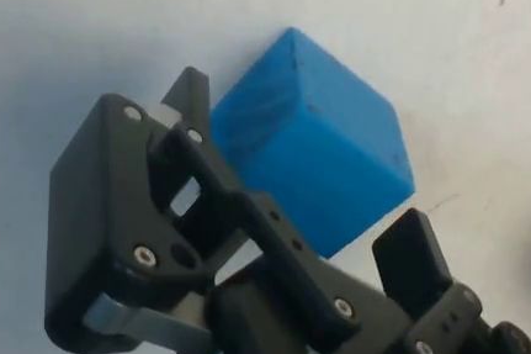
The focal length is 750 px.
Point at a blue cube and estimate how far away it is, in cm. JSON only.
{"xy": [308, 136], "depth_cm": 22.1}
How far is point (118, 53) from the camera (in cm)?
26.0
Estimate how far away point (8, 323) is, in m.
0.357
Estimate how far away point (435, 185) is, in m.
0.297
